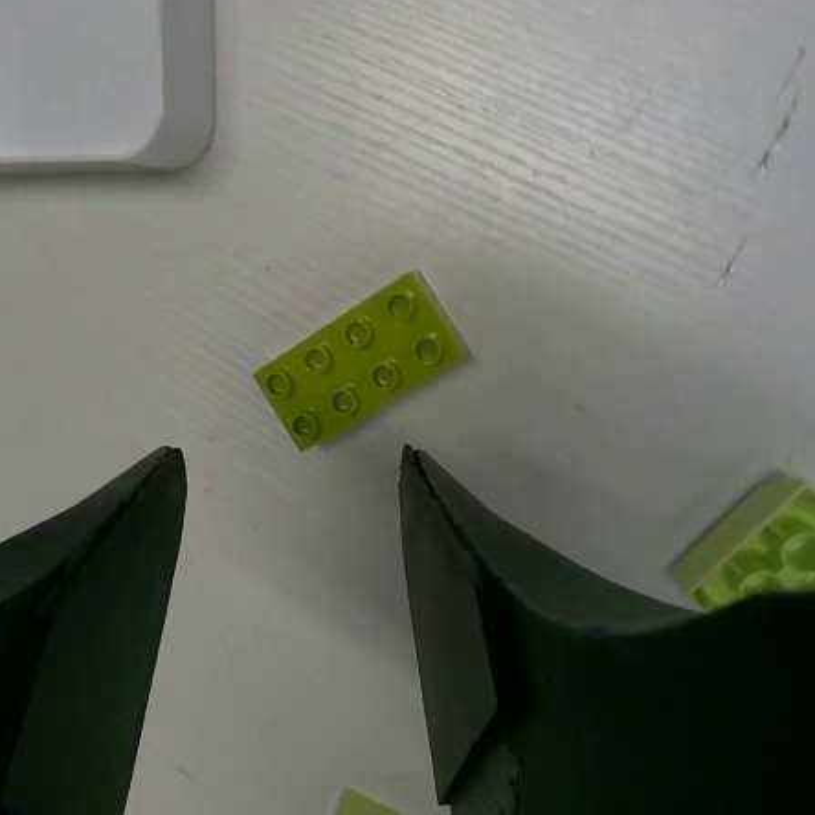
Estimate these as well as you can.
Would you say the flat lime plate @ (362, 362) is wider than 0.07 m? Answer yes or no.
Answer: No.
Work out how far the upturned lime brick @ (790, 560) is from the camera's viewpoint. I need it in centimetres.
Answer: 20.1 cm.
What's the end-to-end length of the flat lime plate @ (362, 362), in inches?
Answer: 2.5 in.
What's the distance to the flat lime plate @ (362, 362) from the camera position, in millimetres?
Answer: 229 mm.
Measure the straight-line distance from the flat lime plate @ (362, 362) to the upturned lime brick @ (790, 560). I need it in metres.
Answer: 0.135 m.
